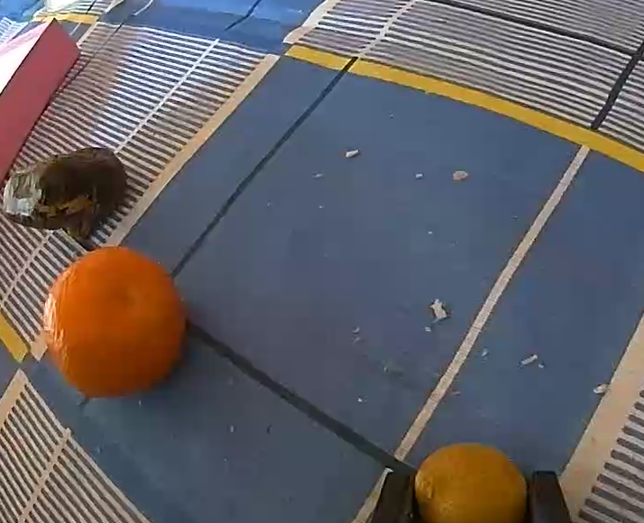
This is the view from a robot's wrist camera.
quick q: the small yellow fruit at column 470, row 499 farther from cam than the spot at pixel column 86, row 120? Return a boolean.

False

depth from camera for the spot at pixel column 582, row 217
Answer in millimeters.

139

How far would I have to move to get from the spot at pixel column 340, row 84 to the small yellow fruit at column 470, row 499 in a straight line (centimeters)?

15.3

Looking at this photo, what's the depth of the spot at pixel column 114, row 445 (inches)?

6.1

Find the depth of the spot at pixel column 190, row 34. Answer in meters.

0.258

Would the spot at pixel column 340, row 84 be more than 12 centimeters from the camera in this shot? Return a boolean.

True

